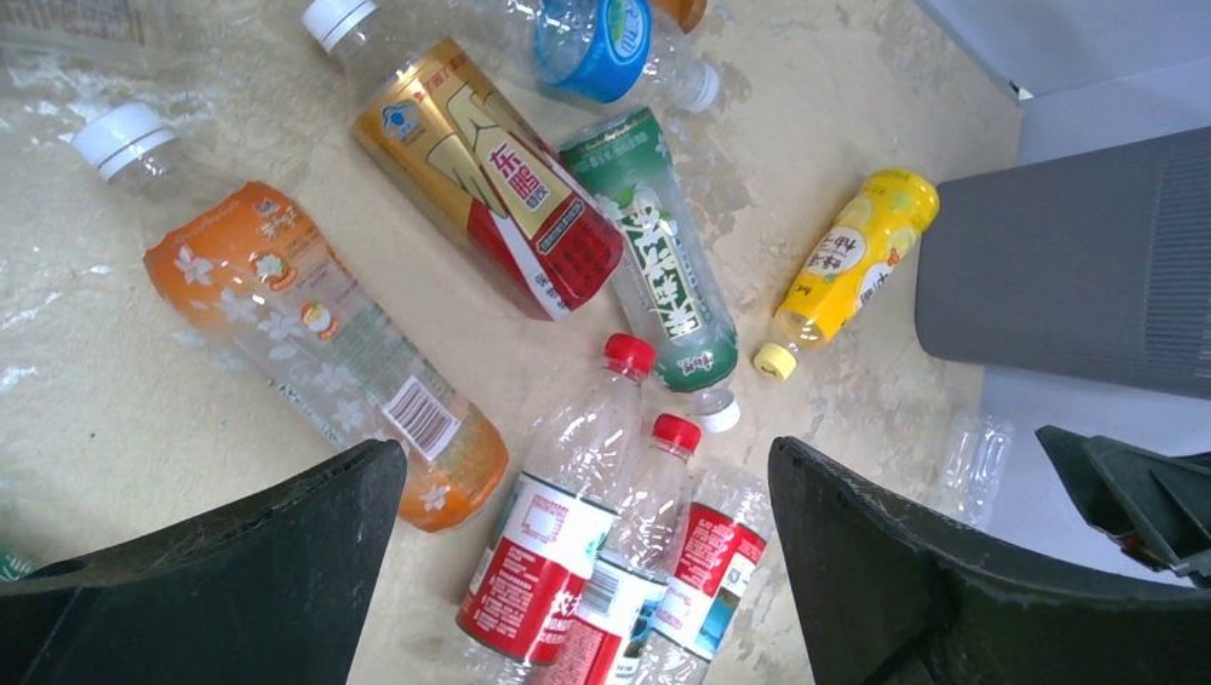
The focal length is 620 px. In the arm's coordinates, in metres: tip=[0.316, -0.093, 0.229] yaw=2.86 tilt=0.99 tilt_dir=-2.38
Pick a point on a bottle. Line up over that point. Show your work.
Bottle: pixel (246, 270)
Spot straight below the gripper: (383, 391)
Offset right in the picture ≈ -0.052 m
Offset up in the picture ≈ 0.050 m
Picture right, in the arm's axes = (cos(yaw), sin(yaw)) = (cos(2.86), sin(2.86)) = (-0.961, 0.278)
Picture up, in the arm's axes = (-sin(yaw), cos(yaw)) = (-0.278, -0.961)
Move = offset right · picture right + offset up · picture up = -0.052 · (-0.961, 0.278) + 0.050 · (-0.278, -0.961) = (0.036, -0.063) m
Target = tip + move = (0.316, -0.093) + (0.036, -0.063) = (0.352, -0.156) m
Distance to move = √(0.036² + (-0.063)²) = 0.073 m
Already lined up (within 0.02 m)? 0.073 ≥ 0.02, so no
